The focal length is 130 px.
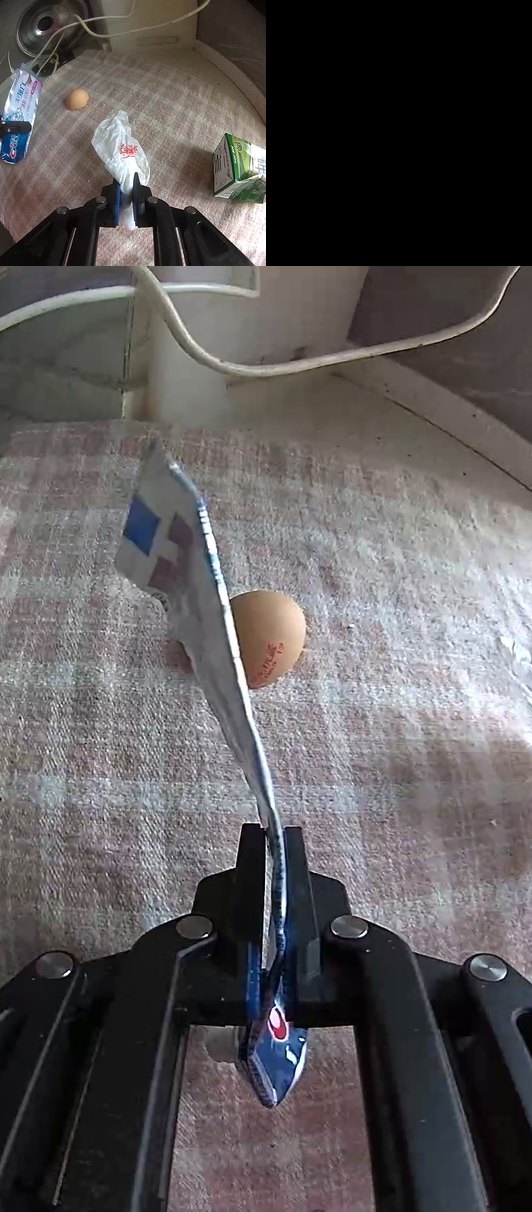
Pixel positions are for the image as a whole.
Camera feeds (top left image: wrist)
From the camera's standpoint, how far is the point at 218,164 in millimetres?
122

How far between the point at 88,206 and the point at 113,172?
3.7 centimetres

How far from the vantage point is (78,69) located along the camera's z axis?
0.861 ft

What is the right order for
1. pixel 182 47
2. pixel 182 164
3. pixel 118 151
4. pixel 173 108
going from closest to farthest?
pixel 118 151 → pixel 182 164 → pixel 173 108 → pixel 182 47

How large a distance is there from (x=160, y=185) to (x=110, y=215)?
0.082m

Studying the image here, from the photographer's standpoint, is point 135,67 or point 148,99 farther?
point 135,67

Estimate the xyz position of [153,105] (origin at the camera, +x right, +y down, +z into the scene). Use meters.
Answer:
(0.032, -0.043, 0.190)

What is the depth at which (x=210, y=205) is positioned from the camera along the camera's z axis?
0.362 ft

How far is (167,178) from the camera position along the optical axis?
13.5 cm

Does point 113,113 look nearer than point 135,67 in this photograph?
Yes

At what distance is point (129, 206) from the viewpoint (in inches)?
3.65

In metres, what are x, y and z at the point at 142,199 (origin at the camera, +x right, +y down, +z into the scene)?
(0.007, 0.045, 0.077)

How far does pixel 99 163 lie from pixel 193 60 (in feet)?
1.143

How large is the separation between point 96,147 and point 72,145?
2.91 inches

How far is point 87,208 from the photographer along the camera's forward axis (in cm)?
6.4

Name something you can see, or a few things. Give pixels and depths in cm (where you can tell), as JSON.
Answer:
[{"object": "crumpled white plastic bag", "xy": [120, 147], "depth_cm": 11.1}, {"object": "crushed milk carton", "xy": [243, 170]}, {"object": "eggshell", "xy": [77, 99], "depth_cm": 18.2}]

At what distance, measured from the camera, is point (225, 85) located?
0.748 feet

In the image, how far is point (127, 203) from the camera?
9.2 cm
